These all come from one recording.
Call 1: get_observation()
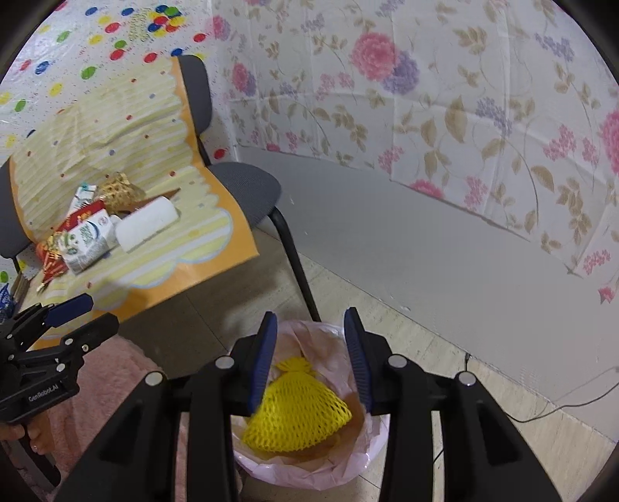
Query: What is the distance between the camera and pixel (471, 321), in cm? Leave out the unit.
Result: 49.4
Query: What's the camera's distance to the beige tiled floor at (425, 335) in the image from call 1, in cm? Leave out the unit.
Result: 62.8
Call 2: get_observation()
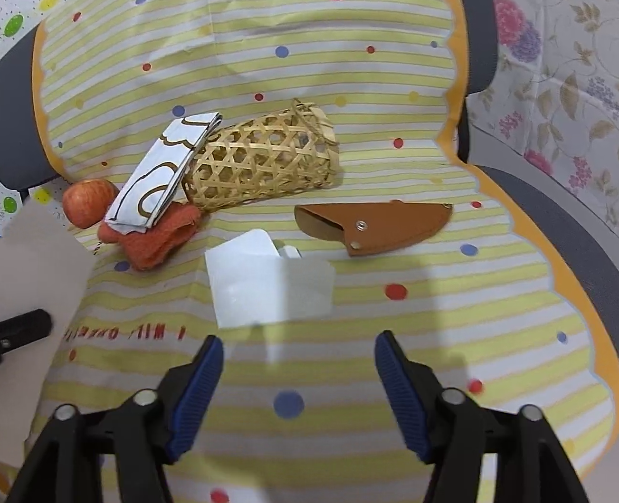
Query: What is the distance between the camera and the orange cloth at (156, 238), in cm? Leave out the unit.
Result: 19.8
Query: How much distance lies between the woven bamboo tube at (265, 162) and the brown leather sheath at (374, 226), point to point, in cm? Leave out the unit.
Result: 10.3
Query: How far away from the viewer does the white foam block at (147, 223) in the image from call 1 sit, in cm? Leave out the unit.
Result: 28.1
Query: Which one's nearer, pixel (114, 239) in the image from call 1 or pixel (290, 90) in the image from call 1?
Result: pixel (114, 239) in the image from call 1
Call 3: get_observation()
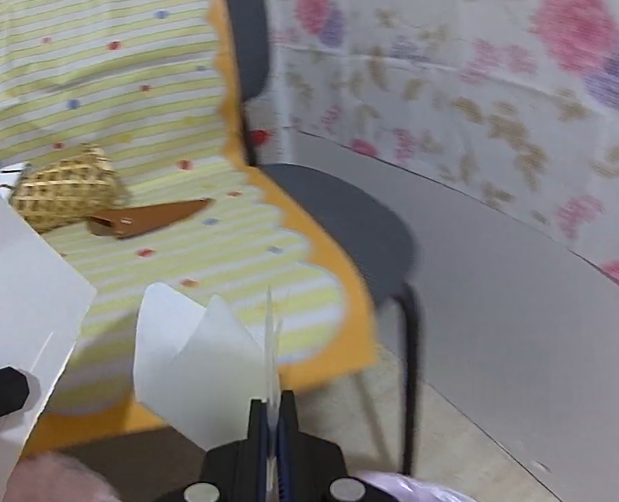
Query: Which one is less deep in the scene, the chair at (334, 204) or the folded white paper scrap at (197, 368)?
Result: folded white paper scrap
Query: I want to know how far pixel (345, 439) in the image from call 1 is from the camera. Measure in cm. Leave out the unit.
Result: 30.0
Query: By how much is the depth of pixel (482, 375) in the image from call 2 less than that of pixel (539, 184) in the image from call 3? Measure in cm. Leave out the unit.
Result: 35.3
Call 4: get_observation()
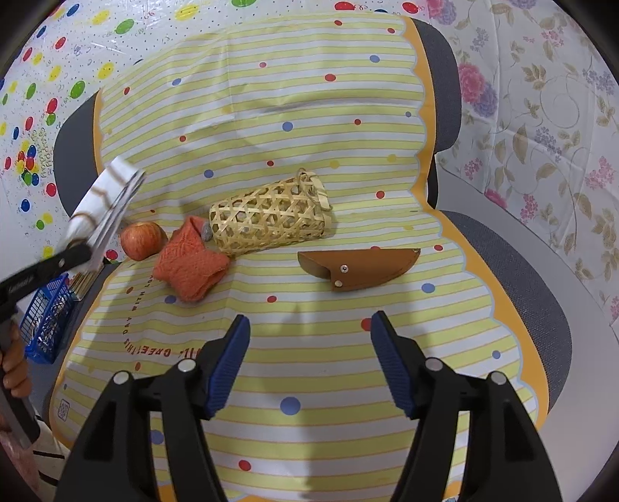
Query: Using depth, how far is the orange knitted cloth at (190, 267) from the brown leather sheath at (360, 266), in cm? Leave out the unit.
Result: 18.3
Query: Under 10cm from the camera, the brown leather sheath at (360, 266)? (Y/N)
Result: N.
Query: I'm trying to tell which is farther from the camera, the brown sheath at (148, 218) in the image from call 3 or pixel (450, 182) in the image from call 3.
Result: pixel (450, 182) in the image from call 3
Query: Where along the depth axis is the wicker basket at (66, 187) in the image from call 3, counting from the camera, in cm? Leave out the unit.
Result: 41.8
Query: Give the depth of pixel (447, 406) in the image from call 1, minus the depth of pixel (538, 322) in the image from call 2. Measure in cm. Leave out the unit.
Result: -8.2
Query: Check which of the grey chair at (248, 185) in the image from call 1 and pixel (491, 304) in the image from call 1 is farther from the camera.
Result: pixel (491, 304) in the image from call 1
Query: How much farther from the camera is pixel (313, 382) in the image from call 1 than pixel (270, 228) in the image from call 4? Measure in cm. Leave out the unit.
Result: 11.8
